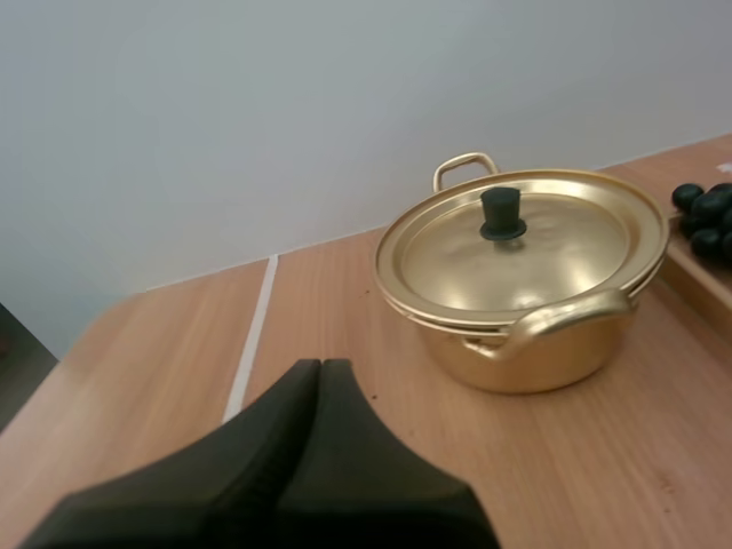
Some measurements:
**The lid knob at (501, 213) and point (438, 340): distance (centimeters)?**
8.2 cm

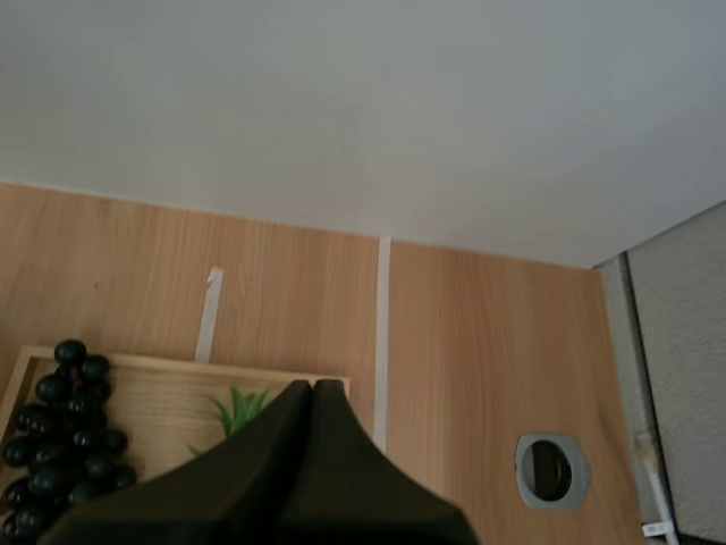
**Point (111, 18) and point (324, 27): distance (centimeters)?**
14.2 cm

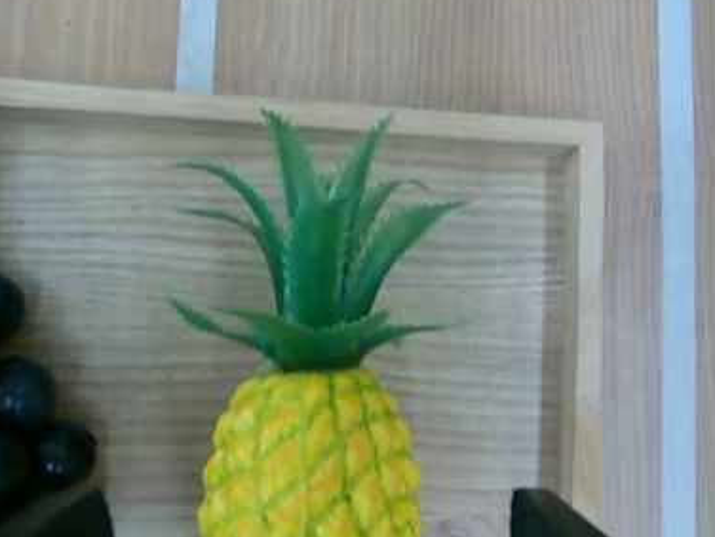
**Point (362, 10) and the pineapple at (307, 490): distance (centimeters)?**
16.6 cm

